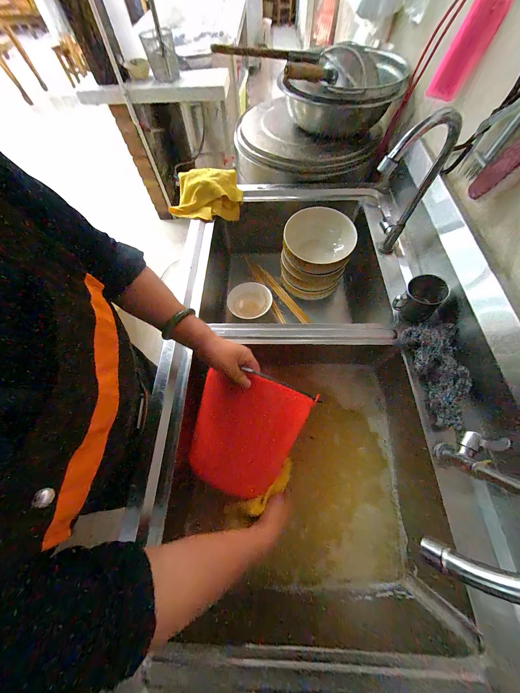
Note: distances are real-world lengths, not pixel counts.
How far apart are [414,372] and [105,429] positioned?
0.507 meters

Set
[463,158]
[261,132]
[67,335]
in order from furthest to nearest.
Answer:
[261,132] > [463,158] > [67,335]

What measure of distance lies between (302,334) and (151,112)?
1.995 m

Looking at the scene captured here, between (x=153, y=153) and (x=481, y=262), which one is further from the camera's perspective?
(x=153, y=153)

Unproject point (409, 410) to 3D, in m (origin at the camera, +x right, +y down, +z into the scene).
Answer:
(0.343, 0.148, 0.515)

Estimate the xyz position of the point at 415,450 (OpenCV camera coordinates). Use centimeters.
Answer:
(34.8, 23.1, 50.1)

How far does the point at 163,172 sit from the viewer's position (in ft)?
5.458

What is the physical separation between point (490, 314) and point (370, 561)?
59.8cm

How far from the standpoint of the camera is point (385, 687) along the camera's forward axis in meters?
0.283

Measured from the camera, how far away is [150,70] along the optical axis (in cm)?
124.6

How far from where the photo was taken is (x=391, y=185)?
26.75 inches

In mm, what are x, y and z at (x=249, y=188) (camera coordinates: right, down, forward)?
(-36, -521, 741)

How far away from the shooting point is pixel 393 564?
0.449 m

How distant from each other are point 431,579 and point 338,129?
1205 millimetres

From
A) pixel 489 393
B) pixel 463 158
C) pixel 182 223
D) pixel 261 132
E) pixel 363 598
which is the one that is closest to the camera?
pixel 489 393

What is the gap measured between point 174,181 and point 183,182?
4.407 feet

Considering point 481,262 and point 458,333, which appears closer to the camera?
point 458,333

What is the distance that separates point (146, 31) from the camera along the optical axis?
1131mm

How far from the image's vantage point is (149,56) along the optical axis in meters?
1.200

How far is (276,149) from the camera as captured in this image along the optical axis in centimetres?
80.9

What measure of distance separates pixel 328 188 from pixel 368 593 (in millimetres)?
1037

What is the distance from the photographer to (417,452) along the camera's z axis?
0.499 metres
